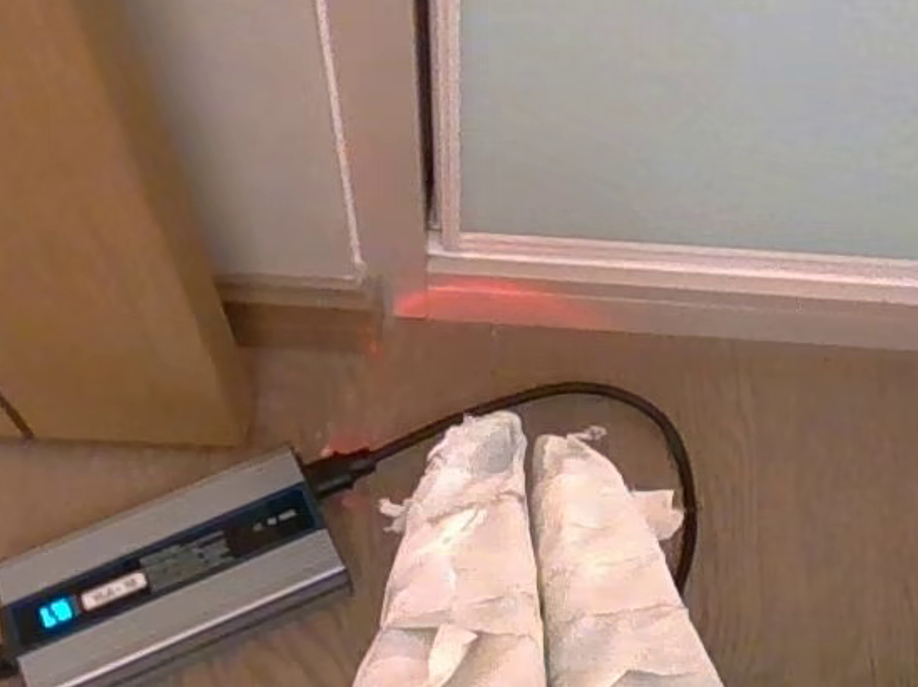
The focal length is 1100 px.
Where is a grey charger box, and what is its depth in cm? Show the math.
Pixel: (189, 569)
Edge pixels: (7, 647), (321, 518)
Size in the image = sqrt((321 - 7)^2 + (647 - 518)^2) = 339 px
Actual size ≈ 21.4 cm
Depth = focal length * actual size / size in the image = 1100 * 21.4 / 339 = 69.4 cm
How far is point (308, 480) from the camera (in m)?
0.760
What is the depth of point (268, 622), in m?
0.723
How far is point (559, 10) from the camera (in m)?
0.593
